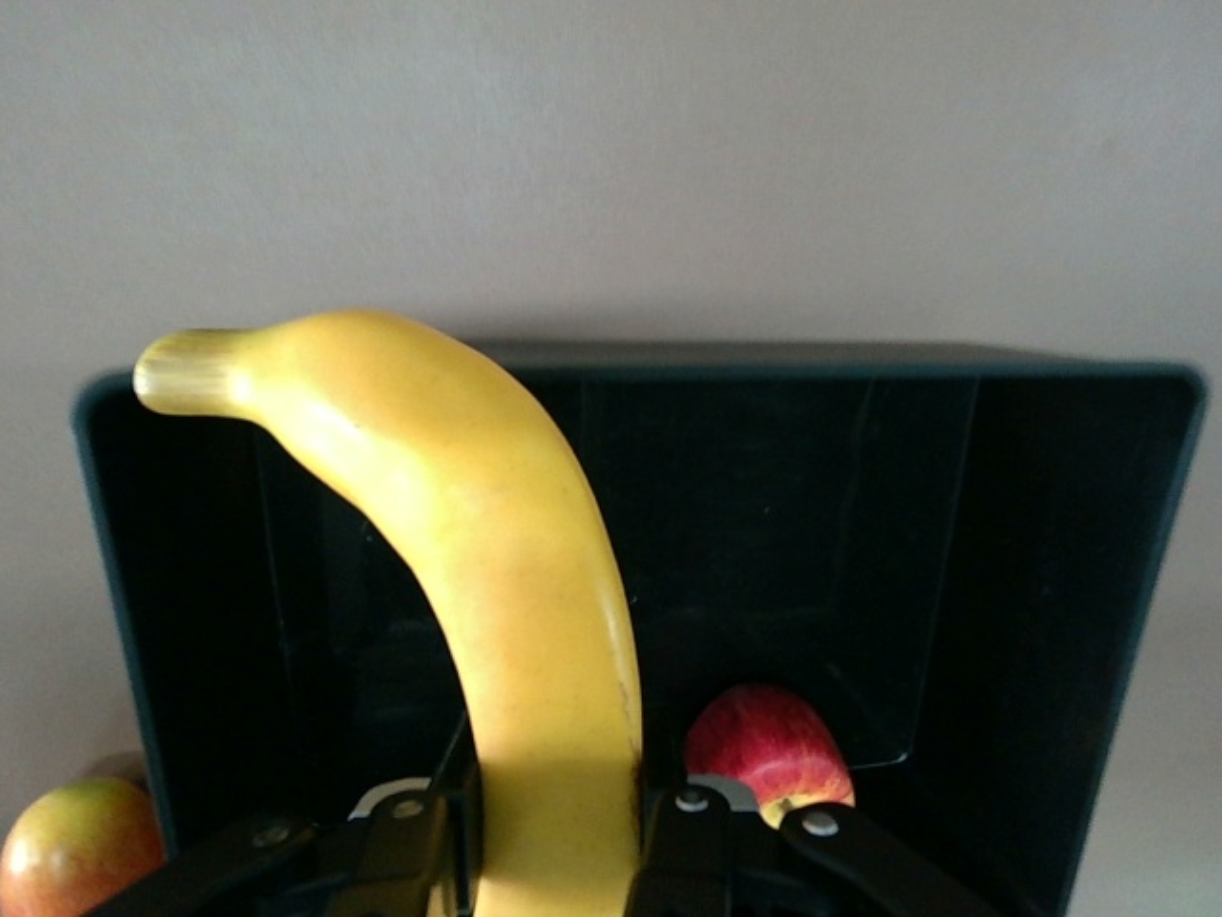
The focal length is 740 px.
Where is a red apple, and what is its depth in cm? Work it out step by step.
Position in the image: (760, 736)
Edges: (704, 709), (852, 803)
Apparent size = √((852 - 704)² + (803 - 709)²) = 175 px
Physical size ≈ 7.2 cm
Depth = focal length × physical size / apparent size = 740 × 7.2 / 175 = 30.4 cm
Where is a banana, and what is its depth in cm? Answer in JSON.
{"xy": [396, 415], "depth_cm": 12.5}
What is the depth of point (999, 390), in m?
0.312
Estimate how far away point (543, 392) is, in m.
0.291
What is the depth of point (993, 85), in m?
0.288
